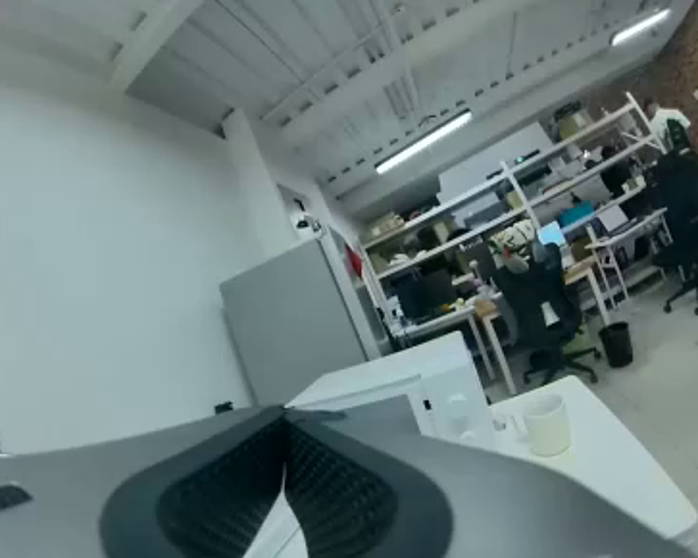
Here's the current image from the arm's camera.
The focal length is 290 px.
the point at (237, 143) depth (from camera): 6.2ft
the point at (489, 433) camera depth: 1.7ft
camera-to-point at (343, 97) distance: 7.3ft
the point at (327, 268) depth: 3.5ft
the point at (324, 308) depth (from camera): 3.5ft
